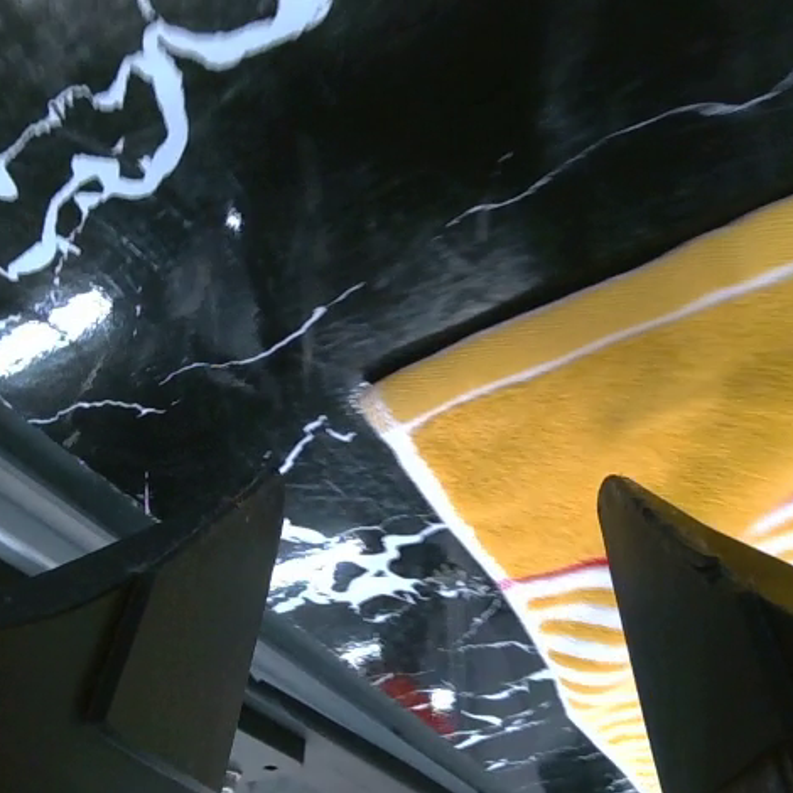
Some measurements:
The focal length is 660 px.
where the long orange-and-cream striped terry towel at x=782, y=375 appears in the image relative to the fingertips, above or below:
above
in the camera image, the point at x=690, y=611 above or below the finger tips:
below
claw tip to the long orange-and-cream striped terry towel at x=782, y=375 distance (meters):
0.08
